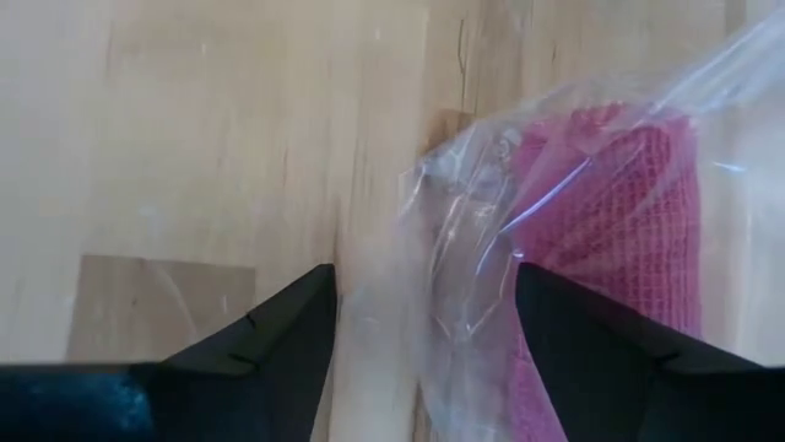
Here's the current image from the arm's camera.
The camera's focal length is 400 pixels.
Euclidean distance to the bandage near (613, 210) from fingertips:
55 mm
